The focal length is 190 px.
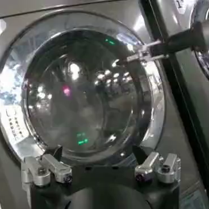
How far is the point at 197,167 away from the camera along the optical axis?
1.709ft

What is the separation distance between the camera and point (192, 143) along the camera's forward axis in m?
0.526

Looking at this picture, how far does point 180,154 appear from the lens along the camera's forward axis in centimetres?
48.4

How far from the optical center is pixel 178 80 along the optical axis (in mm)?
515

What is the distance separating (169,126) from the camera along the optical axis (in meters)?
0.477

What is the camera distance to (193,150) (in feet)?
1.726
